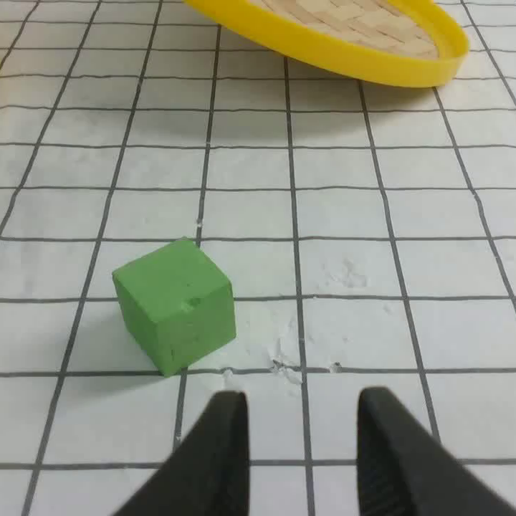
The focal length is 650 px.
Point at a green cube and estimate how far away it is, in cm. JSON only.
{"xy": [175, 304], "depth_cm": 24.1}
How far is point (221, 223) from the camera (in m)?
0.330
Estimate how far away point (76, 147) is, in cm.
37.9
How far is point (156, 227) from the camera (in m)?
0.328
